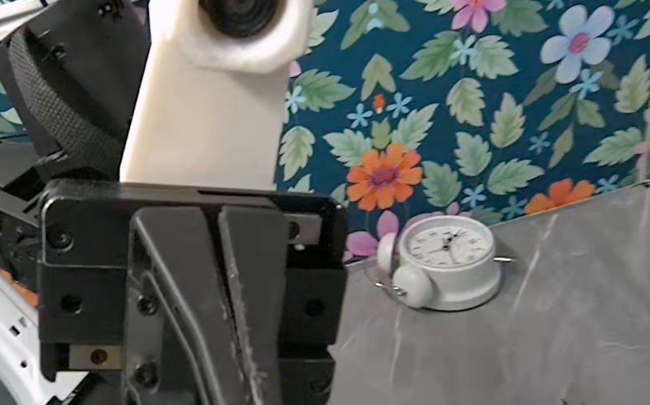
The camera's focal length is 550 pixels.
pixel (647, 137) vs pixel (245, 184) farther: pixel (647, 137)
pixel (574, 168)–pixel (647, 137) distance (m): 0.10
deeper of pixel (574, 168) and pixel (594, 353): pixel (574, 168)
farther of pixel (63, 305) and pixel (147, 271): pixel (63, 305)
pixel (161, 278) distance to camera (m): 0.13
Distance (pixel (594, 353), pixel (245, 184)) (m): 0.53
